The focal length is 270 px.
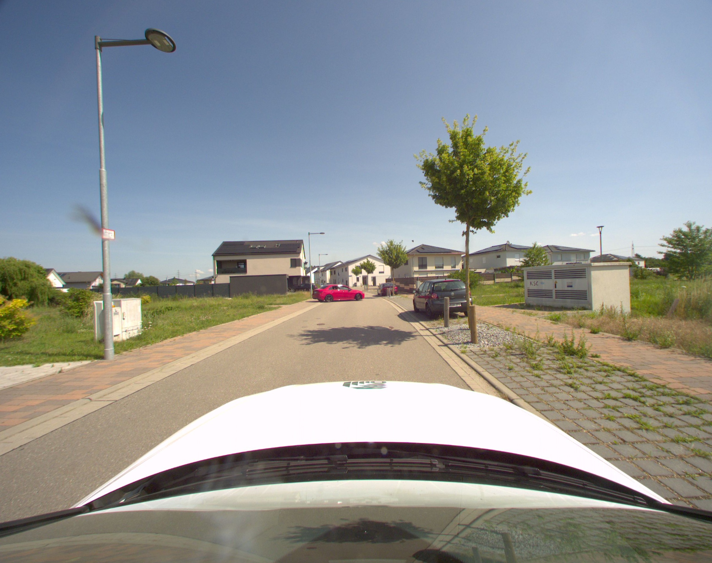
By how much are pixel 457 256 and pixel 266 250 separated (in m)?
33.2

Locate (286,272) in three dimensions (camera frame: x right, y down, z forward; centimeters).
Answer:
(-1208, -127, 4323)

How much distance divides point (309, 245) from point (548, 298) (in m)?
20.3

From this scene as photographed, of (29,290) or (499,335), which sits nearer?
(499,335)

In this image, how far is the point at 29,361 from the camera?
5.25m

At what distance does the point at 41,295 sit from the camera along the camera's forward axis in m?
32.5

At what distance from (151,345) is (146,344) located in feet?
0.70

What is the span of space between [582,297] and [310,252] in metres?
21.3

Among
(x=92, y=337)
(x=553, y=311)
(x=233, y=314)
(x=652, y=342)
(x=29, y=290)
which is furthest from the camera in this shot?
(x=29, y=290)

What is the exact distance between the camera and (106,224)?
5.36 metres

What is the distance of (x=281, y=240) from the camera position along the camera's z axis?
47.7 m

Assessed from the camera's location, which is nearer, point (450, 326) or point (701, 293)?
point (450, 326)

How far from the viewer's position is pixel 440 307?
950 cm

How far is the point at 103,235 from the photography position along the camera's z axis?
5314 mm

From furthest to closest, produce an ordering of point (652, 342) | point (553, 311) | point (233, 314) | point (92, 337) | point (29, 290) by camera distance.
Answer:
1. point (29, 290)
2. point (233, 314)
3. point (553, 311)
4. point (92, 337)
5. point (652, 342)

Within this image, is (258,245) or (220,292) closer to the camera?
(220,292)

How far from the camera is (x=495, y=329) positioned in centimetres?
705

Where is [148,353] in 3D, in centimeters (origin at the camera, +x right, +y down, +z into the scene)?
(-465, 158, 583)

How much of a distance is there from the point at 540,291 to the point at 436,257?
36.3 m

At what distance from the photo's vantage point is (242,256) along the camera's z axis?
42205 millimetres

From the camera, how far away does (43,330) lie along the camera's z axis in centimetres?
829

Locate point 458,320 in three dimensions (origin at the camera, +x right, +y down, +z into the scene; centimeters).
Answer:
(322, 132, 881)

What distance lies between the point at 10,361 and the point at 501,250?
180 feet
